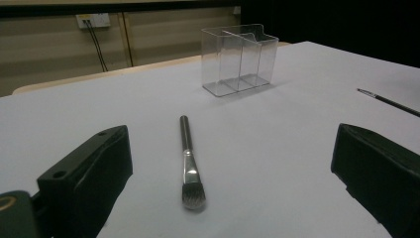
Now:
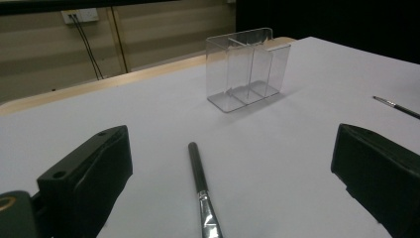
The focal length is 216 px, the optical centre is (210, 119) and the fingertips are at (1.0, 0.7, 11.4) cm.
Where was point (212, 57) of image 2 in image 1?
[207, 46]
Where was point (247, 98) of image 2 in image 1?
[238, 86]
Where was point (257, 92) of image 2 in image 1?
[248, 82]
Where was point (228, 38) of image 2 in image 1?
[222, 30]
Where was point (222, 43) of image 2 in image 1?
[216, 32]
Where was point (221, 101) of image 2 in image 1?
[214, 88]
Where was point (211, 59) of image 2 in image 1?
[206, 48]
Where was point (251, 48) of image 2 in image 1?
[241, 39]
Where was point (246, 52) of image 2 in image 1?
[238, 43]
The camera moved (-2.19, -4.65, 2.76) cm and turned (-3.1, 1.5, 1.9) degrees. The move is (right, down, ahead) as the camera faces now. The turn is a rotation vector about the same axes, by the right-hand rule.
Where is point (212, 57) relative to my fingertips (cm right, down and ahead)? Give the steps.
Same point in image 1: (207, 46)
Lens distortion: small
Without the rotation = (207, 46) rotated by (3.1, -1.5, -1.9) degrees = (199, 33)
Shift in y = 33 - 57 = -24 px
Pixels from centre = 33 - 119 = -86 px
Depth = (focal length * move down - pixels from centre * move ahead) / shift = (216 * (-4.65) - (-86) * 2.76) / (-24) = (-1004.4 - (-237.36)) / (-24) = -767.04 / (-24) = 32.0 cm
Right of the camera = (x - centre x) * depth / focal length = (212 - 210) * 32.0 / 216 = 0.3 cm
Down from the camera = (y - centre y) * depth / focal length = (57 - 119) * 32.0 / 216 = -9.2 cm
Offset = (right, down, depth) - fingertips = (0.3, -9.2, 32.0) - (1.0, 0.7, 11.4) = (-0.7, -9.9, 20.6) cm
Would closing now pinch that exact spot? no
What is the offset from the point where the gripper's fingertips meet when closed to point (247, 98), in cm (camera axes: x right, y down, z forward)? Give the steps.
Same point in image 1: (238, 86)
Lens distortion: small
Without the rotation = (238, 86) rotated by (3.1, -1.5, -1.9) degrees = (231, 73)
Shift in y = 73 - 98 = -25 px
Pixels from centre = 73 - 119 = -46 px
Depth = (focal length * move down - pixels from centre * move ahead) / shift = (216 * (-4.65) - (-46) * 2.76) / (-25) = (-1004.4 - (-126.96)) / (-25) = -877.44 / (-25) = 35.1 cm
Right of the camera = (x - centre x) * depth / focal length = (247 - 210) * 35.1 / 216 = 6.0 cm
Down from the camera = (y - centre y) * depth / focal length = (98 - 119) * 35.1 / 216 = -3.4 cm
Offset = (right, down, depth) - fingertips = (6.0, -3.4, 35.1) - (1.0, 0.7, 11.4) = (5.0, -4.1, 23.7) cm
Would closing now pinch that exact spot? no
